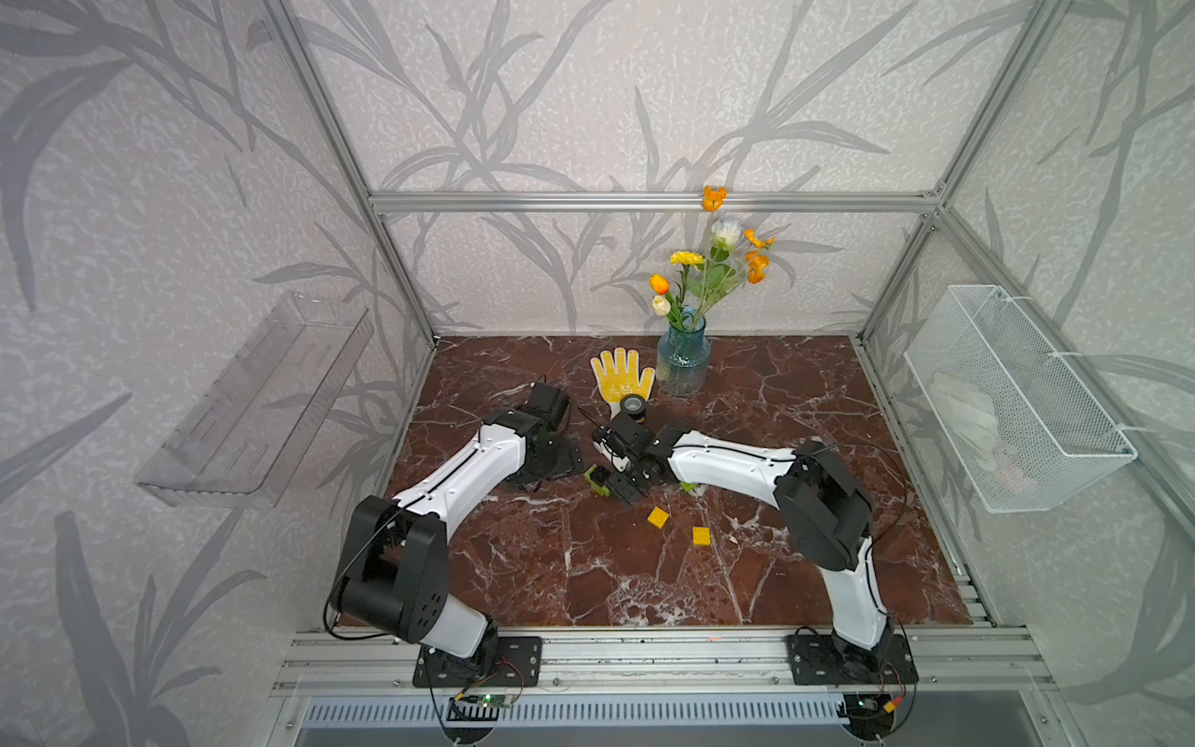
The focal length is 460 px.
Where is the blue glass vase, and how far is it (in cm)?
(682, 355), 104.0 cm
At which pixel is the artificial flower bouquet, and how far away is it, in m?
(702, 284), 0.968 m
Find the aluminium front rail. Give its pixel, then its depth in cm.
(577, 663), 76.5 cm
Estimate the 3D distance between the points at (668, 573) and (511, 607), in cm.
28.7
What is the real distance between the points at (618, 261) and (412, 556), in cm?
82.7
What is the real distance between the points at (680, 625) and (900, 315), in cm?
90.0
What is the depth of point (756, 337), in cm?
124.4
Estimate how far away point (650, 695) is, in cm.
73.2
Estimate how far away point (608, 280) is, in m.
1.149
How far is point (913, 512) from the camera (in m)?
0.923
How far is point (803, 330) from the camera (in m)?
1.282
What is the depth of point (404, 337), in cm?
115.9
